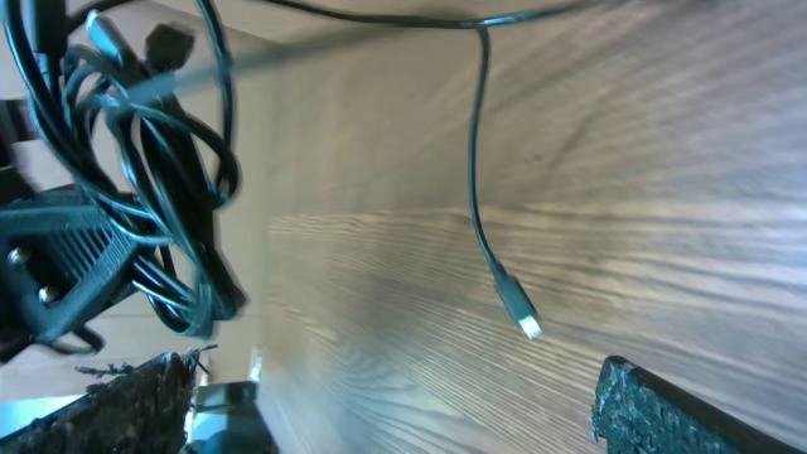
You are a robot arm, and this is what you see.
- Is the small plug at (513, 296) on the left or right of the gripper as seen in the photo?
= right
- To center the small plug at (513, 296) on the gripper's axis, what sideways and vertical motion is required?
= right: 7.7 cm, down: 8.9 cm
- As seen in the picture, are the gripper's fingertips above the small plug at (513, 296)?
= no
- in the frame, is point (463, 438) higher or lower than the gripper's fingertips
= lower
